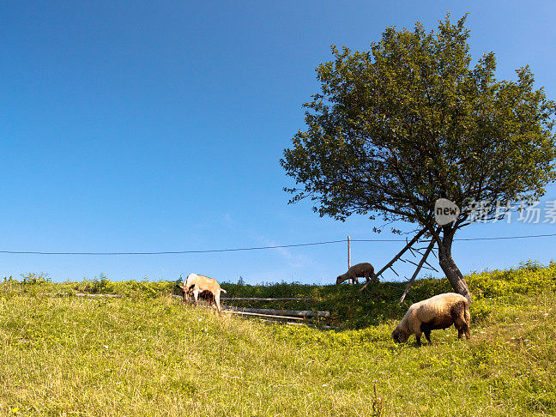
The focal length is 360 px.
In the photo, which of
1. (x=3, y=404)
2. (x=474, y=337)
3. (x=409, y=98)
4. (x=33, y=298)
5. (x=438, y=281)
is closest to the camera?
(x=3, y=404)

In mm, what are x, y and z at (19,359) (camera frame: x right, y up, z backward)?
(-6517, -3797, -9238)

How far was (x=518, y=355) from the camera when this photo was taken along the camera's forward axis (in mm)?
10412

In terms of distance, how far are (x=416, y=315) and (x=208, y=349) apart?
7955mm

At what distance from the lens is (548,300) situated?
16.2 m

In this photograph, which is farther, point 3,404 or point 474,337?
point 474,337

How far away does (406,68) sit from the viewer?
20.9 metres

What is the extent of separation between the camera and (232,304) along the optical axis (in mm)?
25136

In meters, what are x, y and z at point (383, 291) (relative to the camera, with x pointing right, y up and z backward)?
(6.60, -5.15, -22.58)

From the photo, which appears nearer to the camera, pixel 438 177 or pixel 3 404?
pixel 3 404

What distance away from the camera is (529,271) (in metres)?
22.0

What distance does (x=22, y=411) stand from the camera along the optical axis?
688 cm

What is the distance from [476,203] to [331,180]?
320 inches

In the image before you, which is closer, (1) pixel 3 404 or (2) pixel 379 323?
(1) pixel 3 404

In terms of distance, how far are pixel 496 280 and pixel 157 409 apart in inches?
826

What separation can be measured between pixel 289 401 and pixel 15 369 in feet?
21.3

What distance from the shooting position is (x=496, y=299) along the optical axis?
18.2 m

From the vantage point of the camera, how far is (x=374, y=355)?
508 inches

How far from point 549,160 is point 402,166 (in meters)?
7.61

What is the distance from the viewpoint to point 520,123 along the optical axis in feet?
61.6

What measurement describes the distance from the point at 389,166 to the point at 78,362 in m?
17.6

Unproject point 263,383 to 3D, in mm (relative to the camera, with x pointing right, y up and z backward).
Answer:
(-348, -4365, -9093)

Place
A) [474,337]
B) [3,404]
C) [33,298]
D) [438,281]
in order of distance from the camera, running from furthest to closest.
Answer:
[438,281]
[33,298]
[474,337]
[3,404]
